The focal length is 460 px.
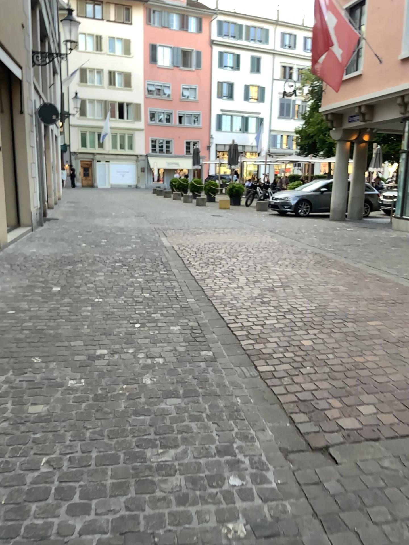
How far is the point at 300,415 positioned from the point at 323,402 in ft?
0.71

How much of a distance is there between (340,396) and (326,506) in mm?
1011

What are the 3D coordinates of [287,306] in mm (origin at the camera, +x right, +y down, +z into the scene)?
(858, 410, 4652)

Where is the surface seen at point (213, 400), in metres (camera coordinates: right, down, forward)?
(0.06, 0.80, 2.71)

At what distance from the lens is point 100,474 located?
1970 millimetres

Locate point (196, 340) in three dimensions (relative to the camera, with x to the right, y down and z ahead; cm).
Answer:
(-6, 61, 373)

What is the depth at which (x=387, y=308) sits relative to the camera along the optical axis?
456 cm

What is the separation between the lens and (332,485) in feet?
6.46

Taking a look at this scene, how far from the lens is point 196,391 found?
281 cm

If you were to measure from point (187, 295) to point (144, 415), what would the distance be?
8.32 feet

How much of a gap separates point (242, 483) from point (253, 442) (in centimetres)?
33

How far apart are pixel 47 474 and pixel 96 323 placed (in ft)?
6.84

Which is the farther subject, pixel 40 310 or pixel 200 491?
pixel 40 310

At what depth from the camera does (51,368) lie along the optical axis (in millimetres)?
3053

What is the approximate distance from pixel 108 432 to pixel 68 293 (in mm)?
2696

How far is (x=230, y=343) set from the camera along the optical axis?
3701mm

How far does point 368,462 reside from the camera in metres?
2.13

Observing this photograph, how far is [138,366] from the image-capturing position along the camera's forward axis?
10.4 ft

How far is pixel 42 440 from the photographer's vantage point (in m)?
2.20
